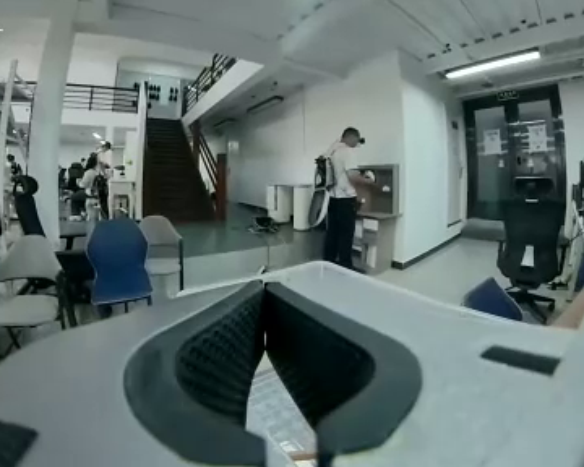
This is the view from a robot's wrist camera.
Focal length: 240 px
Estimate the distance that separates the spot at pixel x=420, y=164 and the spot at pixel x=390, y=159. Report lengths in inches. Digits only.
19.5
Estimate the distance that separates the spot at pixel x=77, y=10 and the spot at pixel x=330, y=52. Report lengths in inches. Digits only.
116.8
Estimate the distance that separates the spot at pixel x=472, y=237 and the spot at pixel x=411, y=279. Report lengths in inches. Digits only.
96.7
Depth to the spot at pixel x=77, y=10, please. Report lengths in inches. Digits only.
42.4
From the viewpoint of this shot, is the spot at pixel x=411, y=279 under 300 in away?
yes
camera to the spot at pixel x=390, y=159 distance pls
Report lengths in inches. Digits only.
112.9
